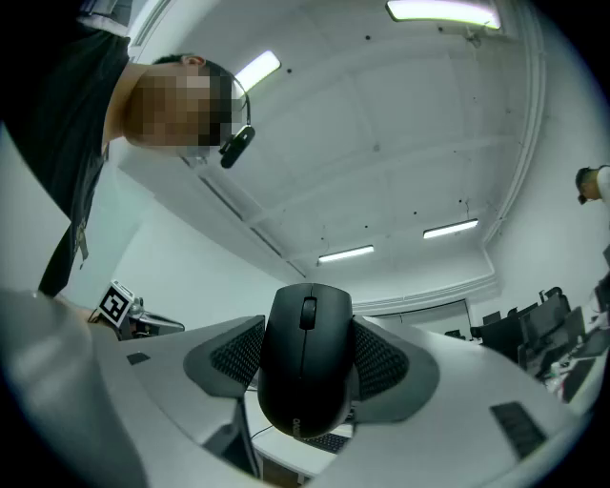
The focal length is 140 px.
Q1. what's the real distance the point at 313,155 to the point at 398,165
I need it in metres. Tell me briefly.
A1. The distance separating the point at 313,155 and the point at 398,165 is roughly 1.327 metres.

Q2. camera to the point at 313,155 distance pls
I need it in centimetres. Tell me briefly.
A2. The point at 313,155 is at a depth of 204.6 centimetres.

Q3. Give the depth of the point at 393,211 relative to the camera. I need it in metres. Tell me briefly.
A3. From the viewpoint of this photo, the point at 393,211 is 2.651 metres away.

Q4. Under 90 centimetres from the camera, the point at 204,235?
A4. No

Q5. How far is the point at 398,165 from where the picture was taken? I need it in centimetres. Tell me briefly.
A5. Seen from the camera, the point at 398,165 lies at a depth of 180.9 centimetres.

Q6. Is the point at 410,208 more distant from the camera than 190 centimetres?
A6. Yes

